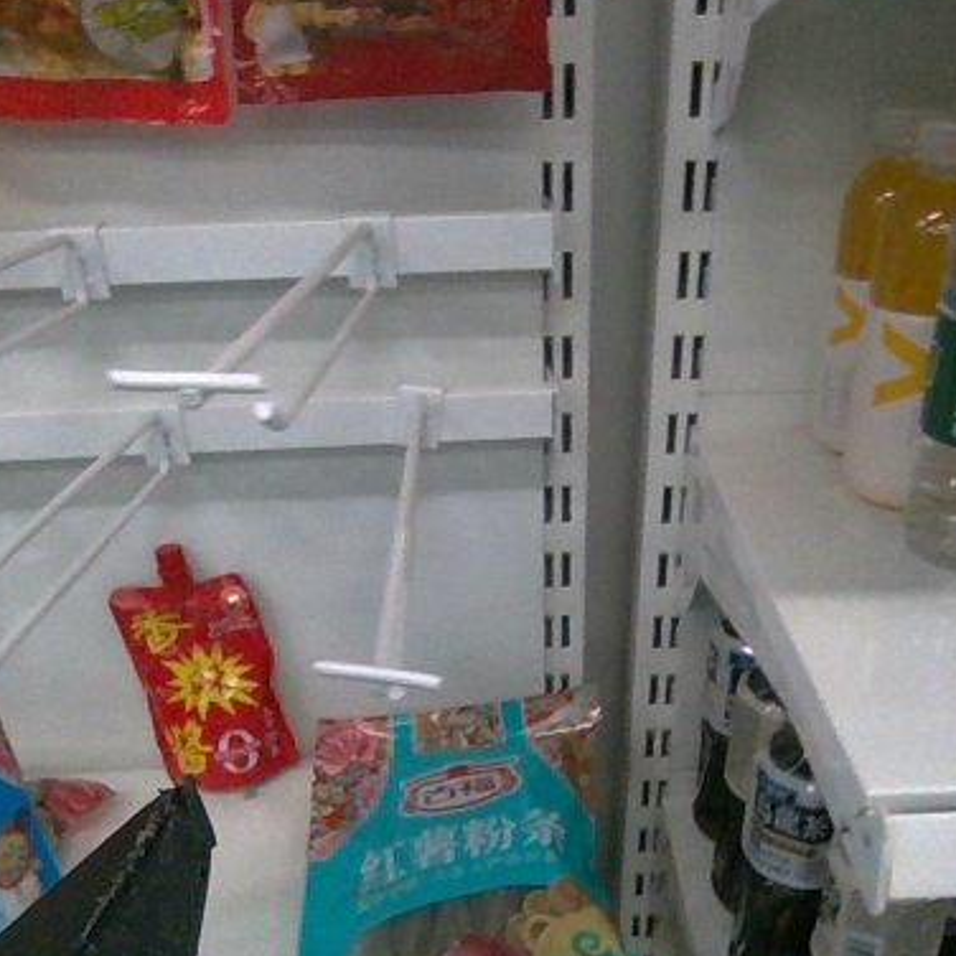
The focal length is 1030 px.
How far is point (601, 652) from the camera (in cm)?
75.7
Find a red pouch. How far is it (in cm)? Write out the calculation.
Location: (194, 631)
Edges: (163, 548), (245, 783)
Size in pixels = sqrt((245 - 163)^2 + (783 - 548)^2) = 249 px
Real size ≈ 17.1 cm
Distance from the camera = focal length * real size / size in pixels = 1030 * 17.1 / 249 = 70.7 cm
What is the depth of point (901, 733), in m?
0.368
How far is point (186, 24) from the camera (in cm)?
47.2
